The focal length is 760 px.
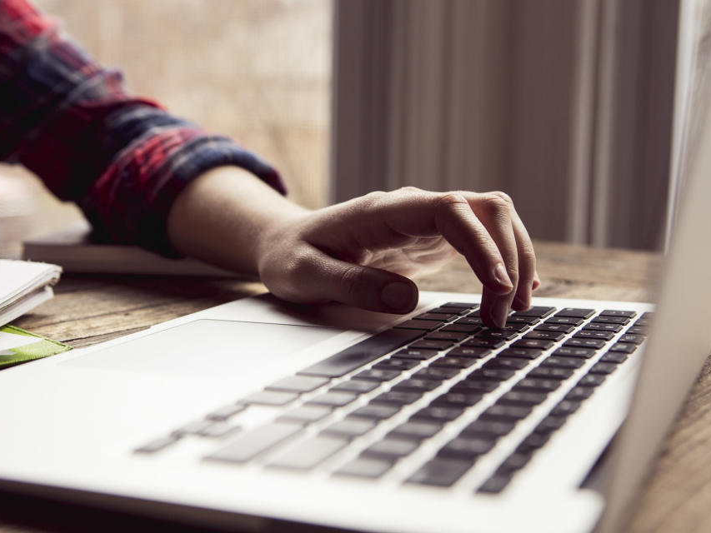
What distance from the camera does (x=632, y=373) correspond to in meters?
0.40

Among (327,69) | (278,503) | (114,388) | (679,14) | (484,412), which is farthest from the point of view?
(327,69)

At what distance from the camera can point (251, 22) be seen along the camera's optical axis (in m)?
1.83

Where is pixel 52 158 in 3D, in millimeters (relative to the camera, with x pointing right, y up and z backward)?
(-377, 134, -942)

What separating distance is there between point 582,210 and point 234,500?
1335 millimetres

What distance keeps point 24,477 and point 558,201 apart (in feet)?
4.45

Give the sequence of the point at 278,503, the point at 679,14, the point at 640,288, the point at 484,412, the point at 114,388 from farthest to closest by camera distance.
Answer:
the point at 679,14, the point at 640,288, the point at 114,388, the point at 484,412, the point at 278,503

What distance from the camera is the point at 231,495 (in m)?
0.25

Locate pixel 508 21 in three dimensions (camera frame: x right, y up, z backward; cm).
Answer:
(31, 50, -155)

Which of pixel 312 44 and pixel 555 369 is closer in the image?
pixel 555 369

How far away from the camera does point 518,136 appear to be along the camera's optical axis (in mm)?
1563

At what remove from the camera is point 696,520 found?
0.29 metres

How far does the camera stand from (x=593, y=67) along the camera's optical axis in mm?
1432

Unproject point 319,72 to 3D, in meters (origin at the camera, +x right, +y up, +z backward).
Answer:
(-0.09, 0.47, -1.84)

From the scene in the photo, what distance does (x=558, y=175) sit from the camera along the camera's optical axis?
4.95 feet

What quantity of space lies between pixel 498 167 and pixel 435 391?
4.26 feet

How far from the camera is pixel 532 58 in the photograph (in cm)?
152

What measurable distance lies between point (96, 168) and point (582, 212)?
36.9 inches

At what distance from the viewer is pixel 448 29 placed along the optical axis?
1609 millimetres

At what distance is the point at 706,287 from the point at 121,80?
82cm

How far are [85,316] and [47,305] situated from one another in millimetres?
66

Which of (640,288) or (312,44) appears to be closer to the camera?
(640,288)
